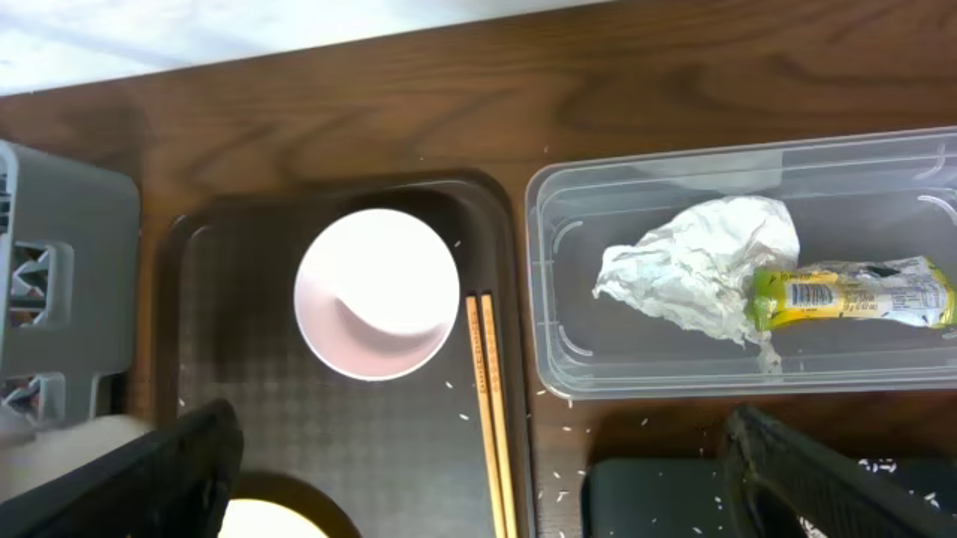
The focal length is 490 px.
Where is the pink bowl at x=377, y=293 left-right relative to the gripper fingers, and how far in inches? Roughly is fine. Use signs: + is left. 3
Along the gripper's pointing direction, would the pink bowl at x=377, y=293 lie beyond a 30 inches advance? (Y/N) N.
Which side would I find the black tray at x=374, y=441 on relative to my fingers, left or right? left
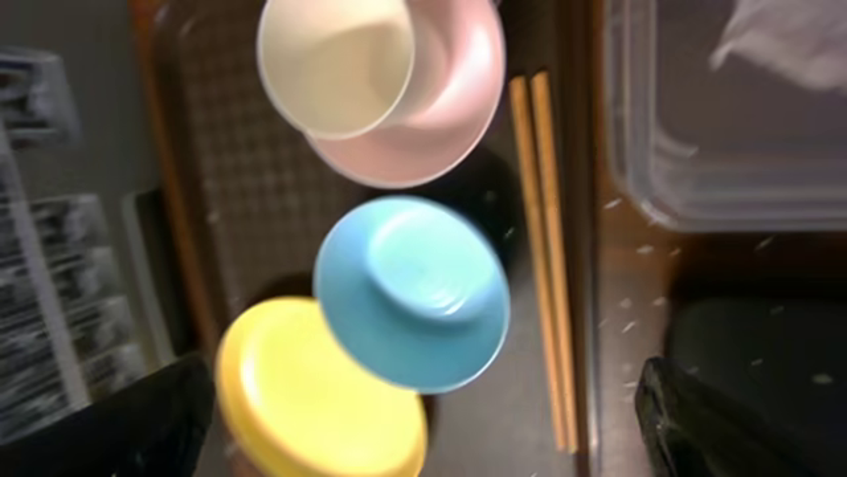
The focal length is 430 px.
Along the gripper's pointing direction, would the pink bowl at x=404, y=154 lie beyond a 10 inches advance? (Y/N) N.
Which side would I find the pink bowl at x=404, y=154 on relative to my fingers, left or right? left
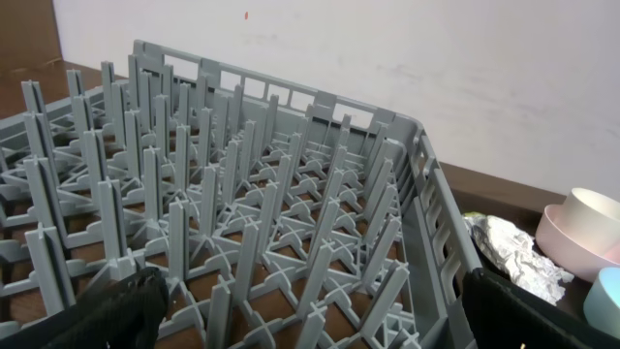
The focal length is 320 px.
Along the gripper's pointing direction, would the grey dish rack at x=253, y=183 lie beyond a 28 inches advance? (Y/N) N.
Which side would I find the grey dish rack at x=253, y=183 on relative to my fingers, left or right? left
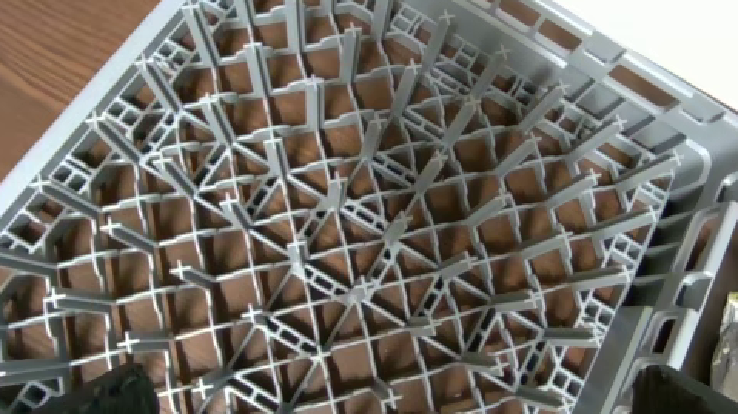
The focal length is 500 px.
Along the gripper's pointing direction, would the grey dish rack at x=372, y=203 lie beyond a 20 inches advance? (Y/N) N.
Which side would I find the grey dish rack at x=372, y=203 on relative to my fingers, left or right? left
